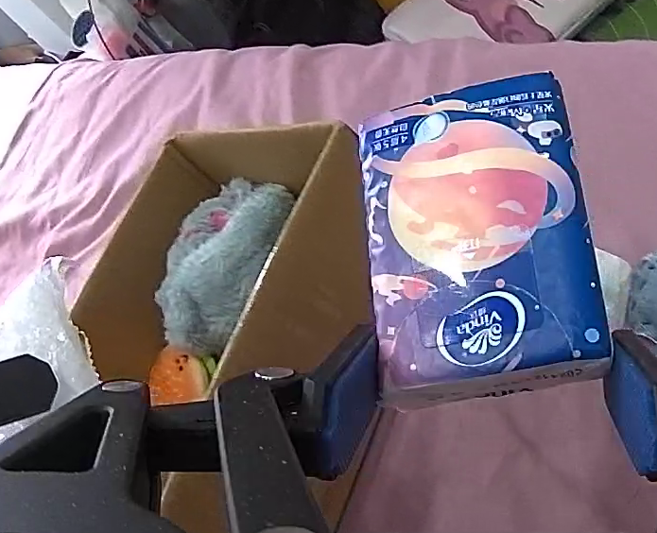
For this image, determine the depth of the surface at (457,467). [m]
The estimated depth of the surface at (457,467) from the camera is 0.302 m.
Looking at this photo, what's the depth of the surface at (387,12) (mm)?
From where the picture was taken, the surface at (387,12) is about 1149 mm away.
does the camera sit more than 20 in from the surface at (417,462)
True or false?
False
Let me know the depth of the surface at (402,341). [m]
Relative to the camera, the surface at (402,341) sits at a depth of 0.136 m.
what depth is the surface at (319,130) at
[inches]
The distance between the lens and the surface at (319,130) is 12.6 in.
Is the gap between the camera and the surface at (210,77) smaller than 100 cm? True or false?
True
